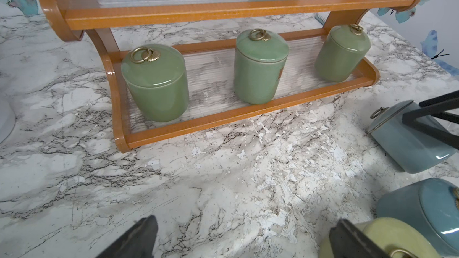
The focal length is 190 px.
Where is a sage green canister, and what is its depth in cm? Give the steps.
Position in the image: (347, 45)
Endpoints: (326, 40), (358, 64)
Apparent span = √((358 − 326)² + (64 − 40)²) = 40 px
True span ≈ 7.2 cm
Depth = focal length × true span / apparent span = 190 × 7.2 / 40 = 34.2 cm
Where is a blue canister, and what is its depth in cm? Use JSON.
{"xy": [432, 205], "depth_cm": 20.5}
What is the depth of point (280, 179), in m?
0.278
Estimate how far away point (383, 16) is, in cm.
65.0
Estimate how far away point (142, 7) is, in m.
0.182
